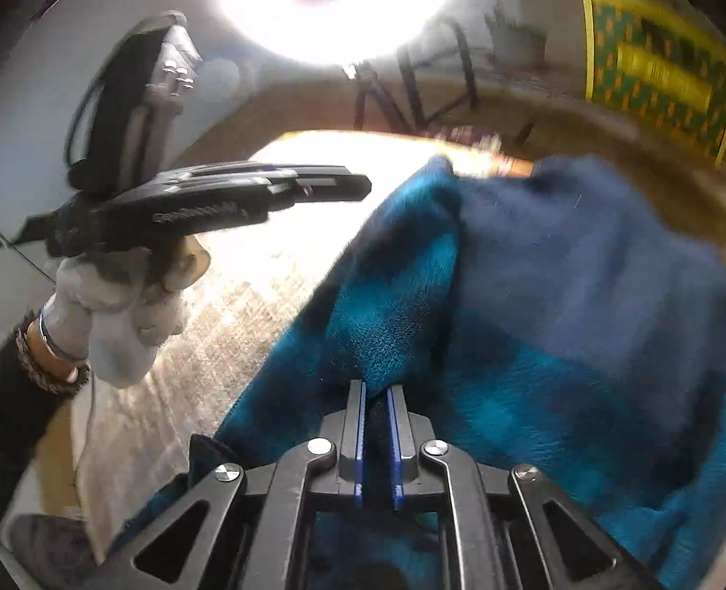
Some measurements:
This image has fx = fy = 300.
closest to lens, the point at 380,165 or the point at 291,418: point at 291,418
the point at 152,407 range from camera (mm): 211
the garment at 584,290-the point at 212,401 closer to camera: garment at 584,290
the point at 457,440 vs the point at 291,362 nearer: point at 457,440
